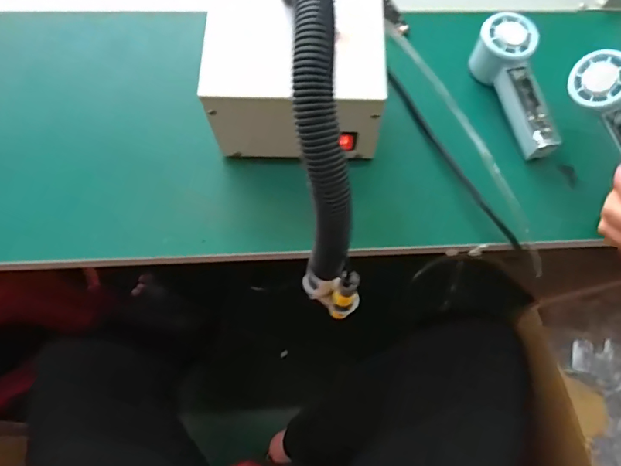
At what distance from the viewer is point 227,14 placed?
17.03 inches

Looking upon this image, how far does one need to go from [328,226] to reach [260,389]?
3.004ft

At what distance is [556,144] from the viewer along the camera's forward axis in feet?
1.516

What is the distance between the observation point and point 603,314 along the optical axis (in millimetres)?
810

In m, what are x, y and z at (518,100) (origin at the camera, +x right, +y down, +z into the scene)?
(0.215, -0.137, 0.472)

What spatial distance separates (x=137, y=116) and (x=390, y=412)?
524 millimetres

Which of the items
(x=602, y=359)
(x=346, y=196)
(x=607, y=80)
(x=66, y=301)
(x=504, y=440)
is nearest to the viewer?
(x=346, y=196)

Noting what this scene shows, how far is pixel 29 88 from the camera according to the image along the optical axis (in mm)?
600

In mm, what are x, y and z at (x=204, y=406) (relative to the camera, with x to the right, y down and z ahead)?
(-236, 392, 1148)

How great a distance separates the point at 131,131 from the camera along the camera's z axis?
0.711m

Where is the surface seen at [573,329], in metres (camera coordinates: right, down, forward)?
(0.447, 0.163, 0.794)

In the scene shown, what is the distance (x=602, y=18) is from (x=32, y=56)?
705 millimetres

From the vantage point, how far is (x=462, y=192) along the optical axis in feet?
1.599

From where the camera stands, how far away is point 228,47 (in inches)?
16.96

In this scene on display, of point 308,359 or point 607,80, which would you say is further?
point 308,359

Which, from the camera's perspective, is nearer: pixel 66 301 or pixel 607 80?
pixel 607 80

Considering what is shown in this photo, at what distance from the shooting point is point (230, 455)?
1.134 metres

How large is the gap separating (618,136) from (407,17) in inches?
10.81

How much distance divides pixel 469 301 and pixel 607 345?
233mm

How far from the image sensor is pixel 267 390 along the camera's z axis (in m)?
1.171

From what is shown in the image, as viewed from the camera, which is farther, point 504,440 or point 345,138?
point 504,440

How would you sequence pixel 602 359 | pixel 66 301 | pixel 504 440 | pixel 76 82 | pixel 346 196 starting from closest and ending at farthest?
pixel 346 196, pixel 504 440, pixel 76 82, pixel 602 359, pixel 66 301

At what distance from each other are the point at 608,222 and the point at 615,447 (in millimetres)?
531
